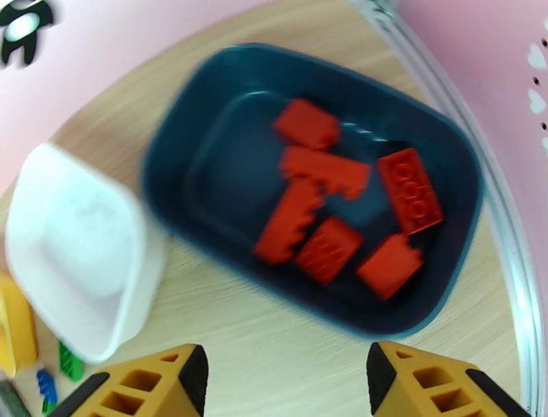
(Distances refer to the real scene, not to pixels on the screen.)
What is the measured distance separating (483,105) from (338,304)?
0.904ft

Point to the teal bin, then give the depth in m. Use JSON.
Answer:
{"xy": [219, 151], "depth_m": 0.259}

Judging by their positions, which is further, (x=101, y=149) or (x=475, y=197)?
(x=101, y=149)

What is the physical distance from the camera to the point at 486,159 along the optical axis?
269 millimetres

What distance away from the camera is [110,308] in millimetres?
258

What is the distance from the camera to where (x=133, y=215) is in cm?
19.6

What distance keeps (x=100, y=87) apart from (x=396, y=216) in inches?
15.14

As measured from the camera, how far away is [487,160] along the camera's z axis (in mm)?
269

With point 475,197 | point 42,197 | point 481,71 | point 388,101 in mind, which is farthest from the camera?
point 42,197

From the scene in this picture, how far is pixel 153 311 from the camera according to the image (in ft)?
0.829

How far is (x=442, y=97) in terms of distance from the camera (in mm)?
273

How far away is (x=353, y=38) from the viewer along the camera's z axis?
0.262m

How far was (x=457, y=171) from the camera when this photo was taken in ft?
0.628

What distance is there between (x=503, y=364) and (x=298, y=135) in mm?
310

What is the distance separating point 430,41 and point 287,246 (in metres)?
0.316

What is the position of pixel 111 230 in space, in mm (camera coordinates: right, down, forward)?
(-183, 15, 268)

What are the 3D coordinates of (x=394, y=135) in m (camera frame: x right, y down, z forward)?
(0.095, -0.069, 0.225)

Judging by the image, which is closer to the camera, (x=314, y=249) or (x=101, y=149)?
(x=314, y=249)

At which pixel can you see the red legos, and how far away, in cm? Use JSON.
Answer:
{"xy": [296, 211], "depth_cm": 21.2}
